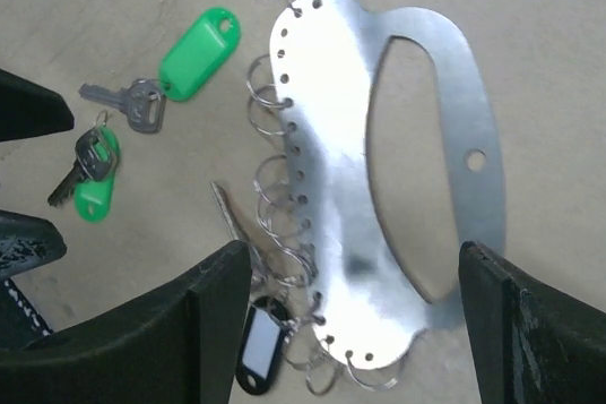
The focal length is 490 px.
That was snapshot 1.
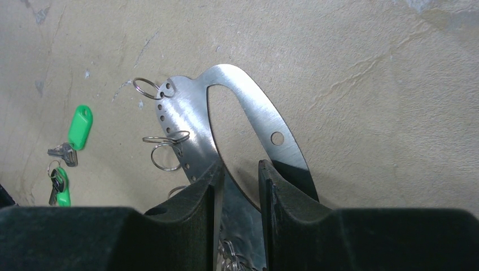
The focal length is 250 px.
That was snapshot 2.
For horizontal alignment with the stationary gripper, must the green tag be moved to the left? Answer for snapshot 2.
no
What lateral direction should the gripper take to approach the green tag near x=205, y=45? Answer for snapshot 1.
left
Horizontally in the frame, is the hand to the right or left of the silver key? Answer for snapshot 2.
right
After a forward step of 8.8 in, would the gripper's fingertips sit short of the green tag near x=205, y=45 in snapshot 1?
no
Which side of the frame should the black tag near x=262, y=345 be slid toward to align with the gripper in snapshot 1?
right
